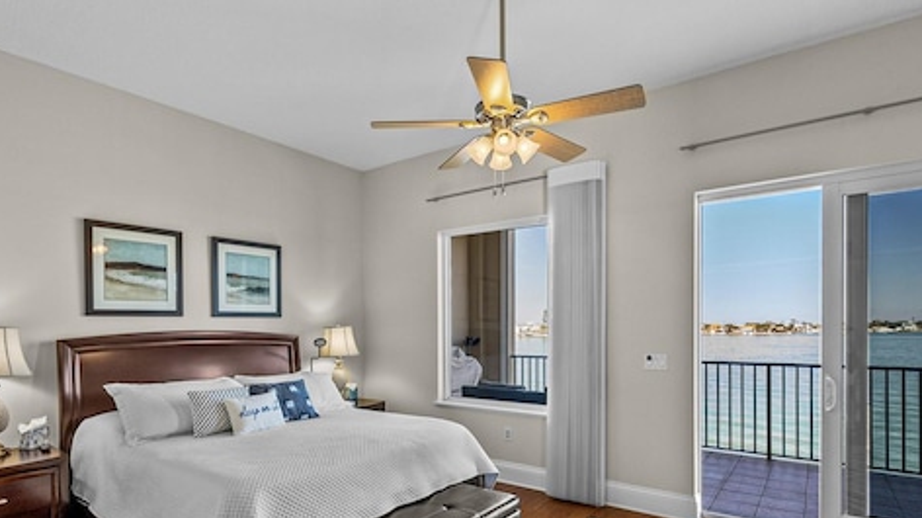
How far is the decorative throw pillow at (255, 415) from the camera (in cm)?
332.0
